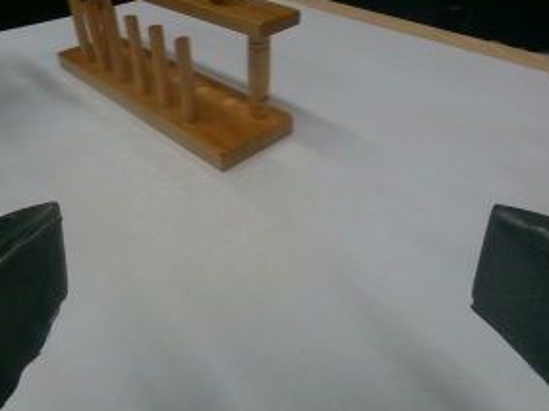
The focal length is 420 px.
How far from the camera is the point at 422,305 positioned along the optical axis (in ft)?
0.646

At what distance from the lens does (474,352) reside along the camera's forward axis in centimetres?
18.1

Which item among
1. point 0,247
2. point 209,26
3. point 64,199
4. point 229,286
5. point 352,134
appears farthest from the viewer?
point 209,26

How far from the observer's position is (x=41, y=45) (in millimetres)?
433

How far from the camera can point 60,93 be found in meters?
0.347

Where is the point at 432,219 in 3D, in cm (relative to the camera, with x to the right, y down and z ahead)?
(8.5, 0.7, 24.2)

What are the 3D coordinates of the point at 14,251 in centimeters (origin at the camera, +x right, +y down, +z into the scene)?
(-4.4, 0.8, 6.6)

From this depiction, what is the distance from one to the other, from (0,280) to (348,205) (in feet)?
0.670

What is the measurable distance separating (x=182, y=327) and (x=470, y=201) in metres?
0.177

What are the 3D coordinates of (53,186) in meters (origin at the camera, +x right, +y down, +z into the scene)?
(-0.140, -0.012, 0.251)

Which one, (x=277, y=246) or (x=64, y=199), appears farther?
(x=64, y=199)

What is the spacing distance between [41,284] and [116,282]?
12.9cm

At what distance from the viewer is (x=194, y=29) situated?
47.4cm

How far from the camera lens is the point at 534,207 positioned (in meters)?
0.252

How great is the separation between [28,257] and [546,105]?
1.259ft

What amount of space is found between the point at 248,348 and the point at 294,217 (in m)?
0.085

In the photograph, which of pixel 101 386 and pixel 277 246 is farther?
pixel 277 246

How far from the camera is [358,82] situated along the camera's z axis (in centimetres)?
37.2

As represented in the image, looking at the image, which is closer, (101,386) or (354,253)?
(101,386)

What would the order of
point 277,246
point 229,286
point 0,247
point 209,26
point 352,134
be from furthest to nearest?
point 209,26, point 352,134, point 277,246, point 229,286, point 0,247

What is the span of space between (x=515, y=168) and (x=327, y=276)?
0.156m

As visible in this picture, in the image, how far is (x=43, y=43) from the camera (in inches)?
17.33

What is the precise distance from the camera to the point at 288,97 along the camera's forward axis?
1.140ft
